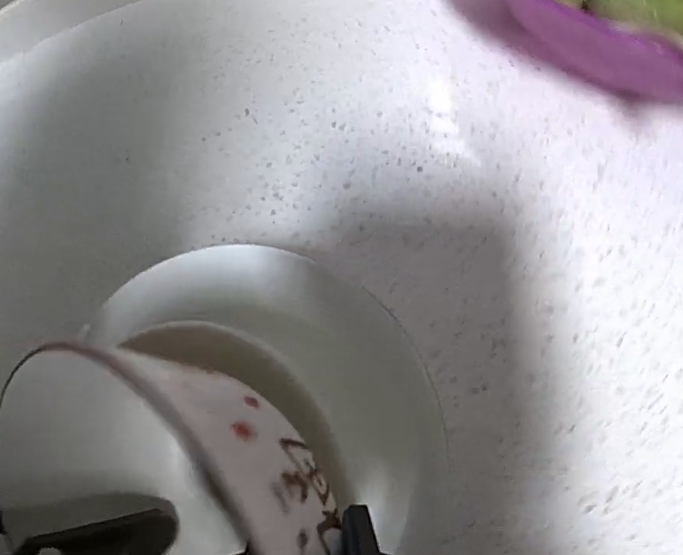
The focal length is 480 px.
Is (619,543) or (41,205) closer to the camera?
(619,543)

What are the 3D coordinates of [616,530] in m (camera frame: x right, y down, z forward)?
(0.111, 0.090, 0.143)

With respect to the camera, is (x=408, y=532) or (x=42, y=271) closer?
(x=408, y=532)

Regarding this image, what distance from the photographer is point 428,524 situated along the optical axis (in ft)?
0.52

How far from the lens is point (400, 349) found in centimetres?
17.8

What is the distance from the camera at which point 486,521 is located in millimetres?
154

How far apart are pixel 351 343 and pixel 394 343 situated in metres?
0.02

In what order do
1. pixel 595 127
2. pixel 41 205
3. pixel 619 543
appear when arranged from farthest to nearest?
1. pixel 41 205
2. pixel 595 127
3. pixel 619 543

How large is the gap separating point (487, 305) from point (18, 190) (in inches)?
11.73

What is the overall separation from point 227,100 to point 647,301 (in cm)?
23.1

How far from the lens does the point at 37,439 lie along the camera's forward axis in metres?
0.12

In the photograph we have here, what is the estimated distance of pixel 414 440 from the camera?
0.17 metres

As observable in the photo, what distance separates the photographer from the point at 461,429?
169 millimetres

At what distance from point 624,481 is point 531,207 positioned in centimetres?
12.0

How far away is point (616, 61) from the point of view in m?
0.17

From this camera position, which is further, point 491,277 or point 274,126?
point 274,126

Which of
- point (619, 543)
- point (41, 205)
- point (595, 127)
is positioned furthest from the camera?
point (41, 205)

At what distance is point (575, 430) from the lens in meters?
0.16

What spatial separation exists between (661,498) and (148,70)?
1.197 ft

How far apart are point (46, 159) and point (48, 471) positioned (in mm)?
234

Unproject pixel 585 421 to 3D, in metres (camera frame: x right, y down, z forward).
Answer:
(0.097, 0.050, 0.161)

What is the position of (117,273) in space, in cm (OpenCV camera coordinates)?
(-11.2, -0.7, 22.3)

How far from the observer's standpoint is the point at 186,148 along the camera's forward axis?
0.24 metres
